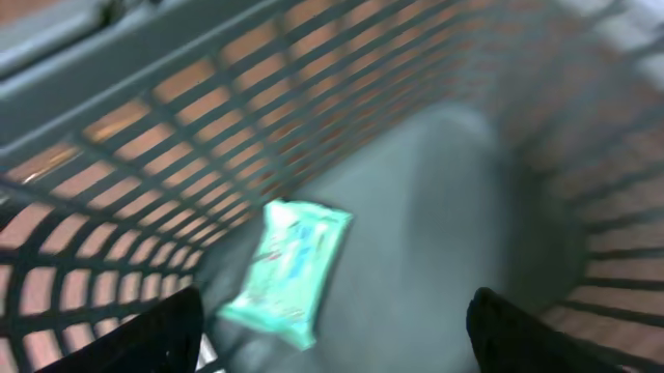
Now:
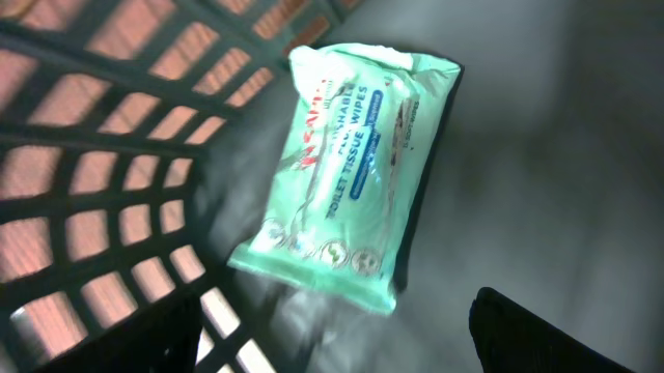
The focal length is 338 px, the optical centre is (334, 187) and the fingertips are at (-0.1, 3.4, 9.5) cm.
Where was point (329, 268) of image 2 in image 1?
[277, 317]
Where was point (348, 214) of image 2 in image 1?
[291, 287]
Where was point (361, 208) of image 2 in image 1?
[299, 284]
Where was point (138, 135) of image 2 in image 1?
[176, 234]
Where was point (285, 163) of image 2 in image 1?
[257, 259]
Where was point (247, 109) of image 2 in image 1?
[237, 228]
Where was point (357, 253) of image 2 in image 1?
[293, 309]
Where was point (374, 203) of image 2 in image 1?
[305, 281]
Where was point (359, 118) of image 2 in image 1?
[301, 238]
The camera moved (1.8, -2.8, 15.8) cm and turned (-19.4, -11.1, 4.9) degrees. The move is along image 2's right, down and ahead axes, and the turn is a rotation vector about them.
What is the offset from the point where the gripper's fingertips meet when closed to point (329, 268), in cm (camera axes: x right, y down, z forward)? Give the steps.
Match in image 1: (277, 317)
Lens distortion: small
Corrected for the turn = (277, 317) rotated by (19.4, 11.1, -4.9) degrees = (351, 197)
Disparity in y = 197 - 268 = -71 px
Pixels from centre = 197 - 187 = 10 px
Depth = (focal length * move down - pixels from centre * move ahead) / disparity = (338 * (-2.8) - 10 * 15.8) / (-71) = (-946.4 - 158) / (-71) = -1104.4 / (-71) = 15.6 cm
Right of the camera = (x - centre x) * depth / focal length = (329 - 334) * 15.6 / 338 = -0.2 cm
Down from the camera = (y - centre y) * depth / focal length = (268 - 187) * 15.6 / 338 = 3.7 cm
From the fingertips = (right, down, depth) - fingertips = (-0.2, 3.7, 15.6) - (-0.1, 3.4, 9.5) = (-0.1, 0.3, 6.1) cm
Is that point where the fingertips would close? no
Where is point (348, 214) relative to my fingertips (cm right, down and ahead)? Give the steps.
Match in image 1: (291, 287)
Lens distortion: small
Corrected for the turn = (291, 287) rotated by (19.4, 11.1, -4.9) degrees = (361, 170)
Disparity in y = 170 - 214 = -44 px
Pixels from centre = 170 - 187 = -17 px
Depth = (focal length * move down - pixels from centre * move ahead) / disparity = (338 * (-2.8) - (-17) * 15.8) / (-44) = (-946.4 - (-268.6)) / (-44) = -677.8 / (-44) = 15.4 cm
Right of the camera = (x - centre x) * depth / focal length = (348 - 334) * 15.4 / 338 = 0.6 cm
Down from the camera = (y - centre y) * depth / focal length = (214 - 187) * 15.4 / 338 = 1.2 cm
From the fingertips = (right, down, depth) - fingertips = (0.6, 1.2, 15.4) - (-0.1, 3.4, 9.5) = (0.7, -2.2, 5.9) cm
Is that point where the fingertips would close? no
